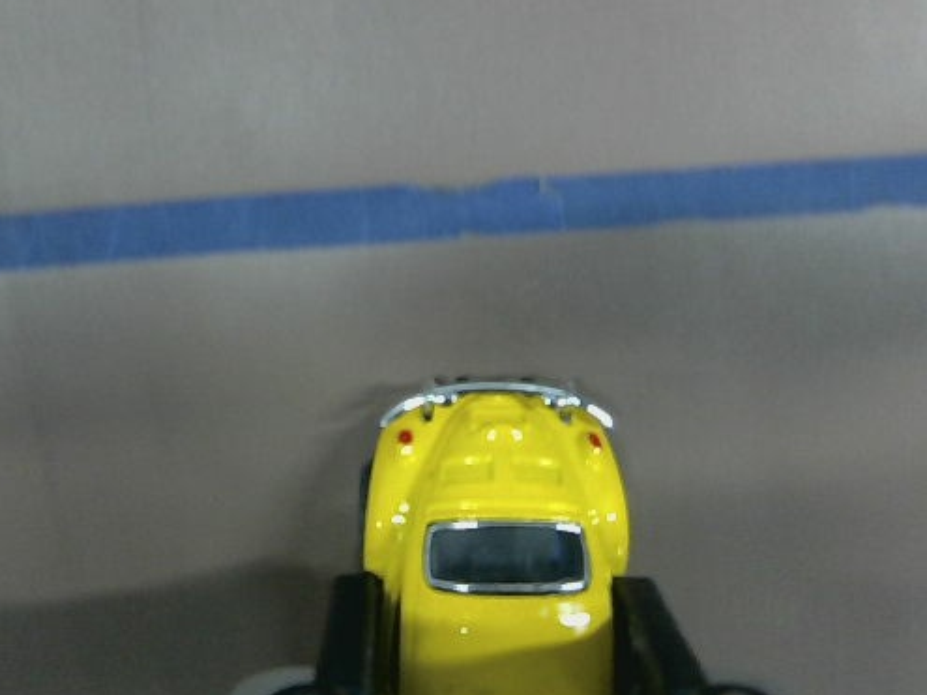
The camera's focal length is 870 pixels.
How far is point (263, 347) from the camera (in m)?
0.16
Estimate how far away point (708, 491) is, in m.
0.17
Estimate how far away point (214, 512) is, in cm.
16.8
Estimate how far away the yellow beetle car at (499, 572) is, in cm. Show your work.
Actual span: about 4.1 cm
Edge pixels: (371, 572), (622, 572)
Span in pixels = 622 - 371 = 251 px
Depth = focal length * actual span / span in pixels = 870 * 4.1 / 251 = 14.2 cm
